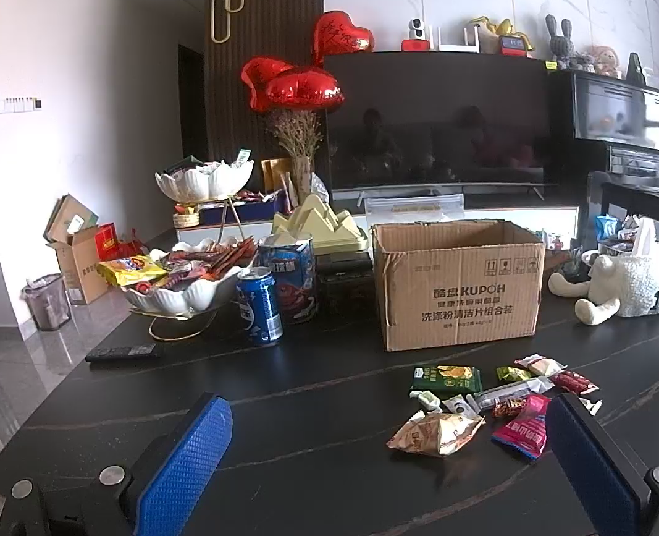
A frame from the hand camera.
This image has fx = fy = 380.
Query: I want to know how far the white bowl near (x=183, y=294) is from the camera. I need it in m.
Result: About 0.555 m.
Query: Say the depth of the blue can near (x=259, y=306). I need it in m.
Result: Roughly 0.560 m from the viewpoint.
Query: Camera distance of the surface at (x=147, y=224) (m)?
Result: Around 3.158 m.
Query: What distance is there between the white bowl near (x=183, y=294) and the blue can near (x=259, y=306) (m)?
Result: That's roughly 0.122 m.
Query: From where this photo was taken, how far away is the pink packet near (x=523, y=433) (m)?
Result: It's about 0.318 m away.
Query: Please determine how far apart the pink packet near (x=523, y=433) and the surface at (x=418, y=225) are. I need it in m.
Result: Just about 0.376 m.
